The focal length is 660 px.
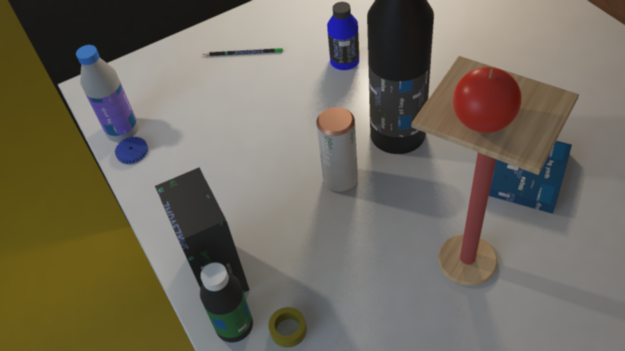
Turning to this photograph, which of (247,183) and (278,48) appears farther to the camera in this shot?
(278,48)

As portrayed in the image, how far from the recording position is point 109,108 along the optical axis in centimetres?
102.8

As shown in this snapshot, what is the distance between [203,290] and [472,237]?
340 millimetres

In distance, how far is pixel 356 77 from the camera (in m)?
1.135

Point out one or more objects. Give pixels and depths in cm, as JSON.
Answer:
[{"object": "box", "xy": [200, 224], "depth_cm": 76.2}, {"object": "bottle", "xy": [343, 37], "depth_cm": 109.2}, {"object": "gear", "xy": [131, 150], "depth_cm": 106.2}]

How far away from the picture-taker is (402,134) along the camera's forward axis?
0.985 meters

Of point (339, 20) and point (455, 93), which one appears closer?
point (455, 93)

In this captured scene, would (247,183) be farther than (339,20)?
No

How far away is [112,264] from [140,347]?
272 mm

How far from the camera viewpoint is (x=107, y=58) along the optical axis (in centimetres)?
146.6

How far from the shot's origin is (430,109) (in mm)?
667

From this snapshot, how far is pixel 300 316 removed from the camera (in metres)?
0.843

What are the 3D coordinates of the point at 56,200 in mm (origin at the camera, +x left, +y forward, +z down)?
(761, 1958, 76)

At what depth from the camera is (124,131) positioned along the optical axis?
3.522 ft

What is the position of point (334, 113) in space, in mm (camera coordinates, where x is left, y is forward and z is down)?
(-30, 902, -86)

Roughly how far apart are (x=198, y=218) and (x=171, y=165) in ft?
0.988

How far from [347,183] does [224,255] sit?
241 millimetres

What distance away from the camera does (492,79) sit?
0.604 meters
